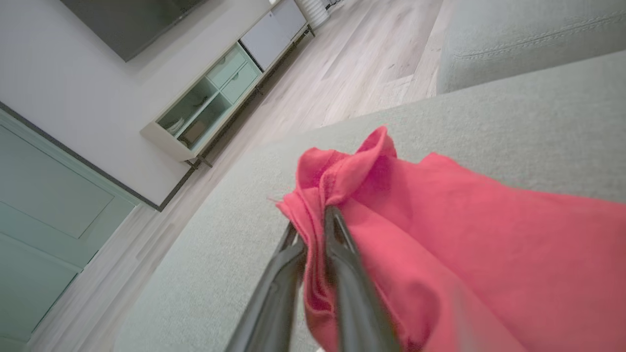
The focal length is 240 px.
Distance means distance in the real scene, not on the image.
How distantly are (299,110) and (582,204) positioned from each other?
1.565 meters

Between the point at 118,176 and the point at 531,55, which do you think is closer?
the point at 531,55

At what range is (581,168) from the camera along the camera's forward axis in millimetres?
132

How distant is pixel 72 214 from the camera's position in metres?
2.008

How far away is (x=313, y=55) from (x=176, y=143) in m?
1.411

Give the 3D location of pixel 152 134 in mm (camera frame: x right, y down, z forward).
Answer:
(-1203, -455, 1778)

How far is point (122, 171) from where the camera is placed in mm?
1779

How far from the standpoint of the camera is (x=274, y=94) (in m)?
2.164

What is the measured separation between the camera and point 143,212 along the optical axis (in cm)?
224.1

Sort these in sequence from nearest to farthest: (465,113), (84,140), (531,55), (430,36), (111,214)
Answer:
(465,113) → (531,55) → (430,36) → (84,140) → (111,214)

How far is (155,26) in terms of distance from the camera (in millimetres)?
1736

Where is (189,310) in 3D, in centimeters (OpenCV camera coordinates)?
(-15.0, 13.8, 28.7)

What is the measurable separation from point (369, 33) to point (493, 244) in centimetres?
198.5

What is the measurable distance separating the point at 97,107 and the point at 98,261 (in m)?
1.409

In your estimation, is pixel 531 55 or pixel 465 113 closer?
pixel 465 113

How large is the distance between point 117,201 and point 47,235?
0.569 meters

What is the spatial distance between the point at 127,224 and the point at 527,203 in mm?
2914

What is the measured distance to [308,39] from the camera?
272.5 cm

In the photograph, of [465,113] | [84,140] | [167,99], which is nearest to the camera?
[465,113]

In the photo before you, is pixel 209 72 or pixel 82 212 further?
pixel 82 212

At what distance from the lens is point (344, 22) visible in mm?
2294

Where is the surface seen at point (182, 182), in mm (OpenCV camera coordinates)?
(-1131, -116, 2069)

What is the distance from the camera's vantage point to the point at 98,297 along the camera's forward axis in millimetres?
1646
